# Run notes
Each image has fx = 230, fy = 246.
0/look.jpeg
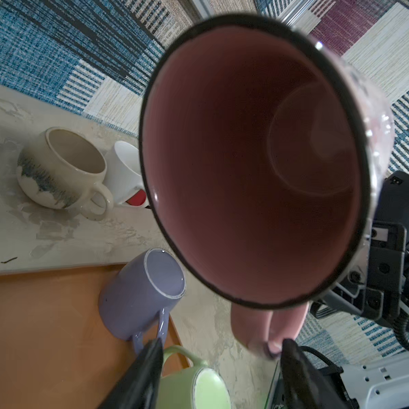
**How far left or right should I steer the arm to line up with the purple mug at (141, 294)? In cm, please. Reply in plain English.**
9.6 centimeters to the left to line up with the purple mug at (141, 294).

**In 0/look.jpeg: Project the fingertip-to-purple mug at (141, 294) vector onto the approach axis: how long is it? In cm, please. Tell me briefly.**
About 14.1 centimeters.

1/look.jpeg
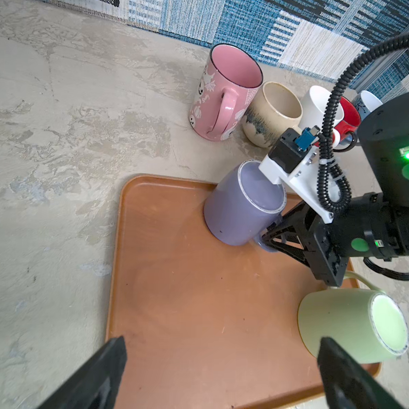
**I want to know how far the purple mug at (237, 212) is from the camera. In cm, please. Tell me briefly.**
Somewhere near 28.0 centimeters.

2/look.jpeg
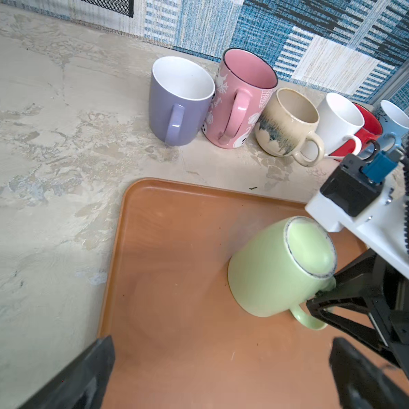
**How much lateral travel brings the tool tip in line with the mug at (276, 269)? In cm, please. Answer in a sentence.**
It comes to 5.1 centimeters to the right.

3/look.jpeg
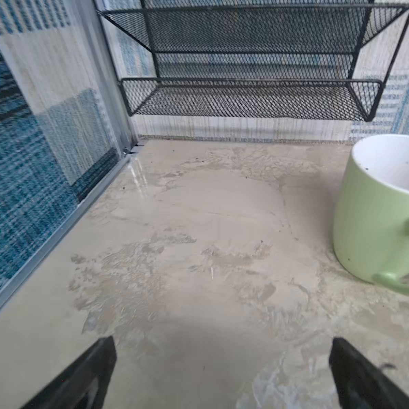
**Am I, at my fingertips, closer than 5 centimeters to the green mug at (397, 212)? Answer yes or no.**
No

